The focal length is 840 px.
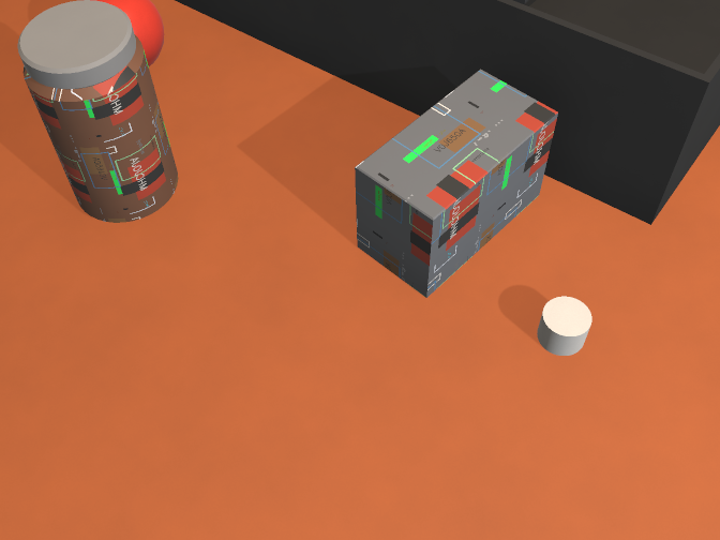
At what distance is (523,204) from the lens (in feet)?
1.832

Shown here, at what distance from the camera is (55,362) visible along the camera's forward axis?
1.642 feet

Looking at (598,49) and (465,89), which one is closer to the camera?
(598,49)

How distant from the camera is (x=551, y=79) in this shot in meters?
0.524

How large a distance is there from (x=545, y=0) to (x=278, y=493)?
46.4 centimetres

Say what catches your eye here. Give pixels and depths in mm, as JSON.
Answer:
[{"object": "box", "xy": [452, 180], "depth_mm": 479}, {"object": "cap", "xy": [564, 326], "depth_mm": 485}, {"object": "jar", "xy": [100, 108], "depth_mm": 479}]

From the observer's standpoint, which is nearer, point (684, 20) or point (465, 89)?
point (465, 89)

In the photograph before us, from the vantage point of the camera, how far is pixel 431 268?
501mm

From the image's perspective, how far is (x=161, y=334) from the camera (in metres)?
0.511

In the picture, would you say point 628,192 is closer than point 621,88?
No

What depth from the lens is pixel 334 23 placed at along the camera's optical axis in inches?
23.96

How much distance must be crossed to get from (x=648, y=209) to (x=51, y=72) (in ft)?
1.229

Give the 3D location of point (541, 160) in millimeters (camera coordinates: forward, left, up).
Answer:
(537, -115, 70)

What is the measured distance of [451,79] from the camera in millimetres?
576

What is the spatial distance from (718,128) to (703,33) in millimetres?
102

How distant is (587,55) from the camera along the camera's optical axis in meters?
0.495

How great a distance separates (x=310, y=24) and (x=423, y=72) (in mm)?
101

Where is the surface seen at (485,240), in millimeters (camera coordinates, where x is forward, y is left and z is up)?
(544, -81, 19)
